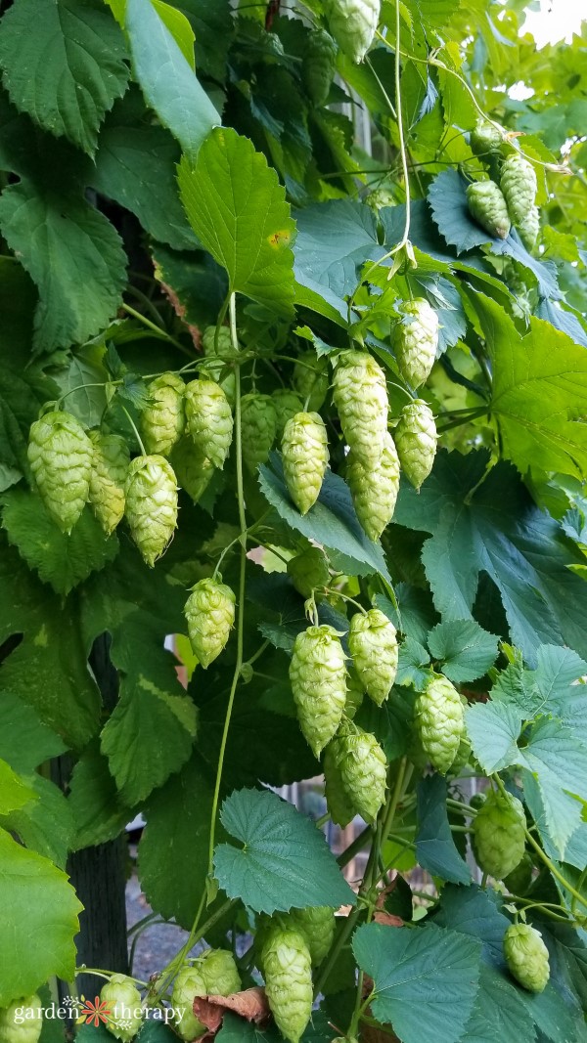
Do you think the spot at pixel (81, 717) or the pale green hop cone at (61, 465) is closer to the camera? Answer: the pale green hop cone at (61, 465)
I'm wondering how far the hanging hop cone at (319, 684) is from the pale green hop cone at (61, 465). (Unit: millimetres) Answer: about 132 millimetres
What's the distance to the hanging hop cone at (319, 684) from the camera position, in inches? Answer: about 19.3 inches
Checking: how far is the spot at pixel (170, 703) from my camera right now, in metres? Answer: about 0.630 metres
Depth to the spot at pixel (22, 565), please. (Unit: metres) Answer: about 0.625 metres
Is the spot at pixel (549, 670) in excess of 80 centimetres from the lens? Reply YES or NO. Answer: NO
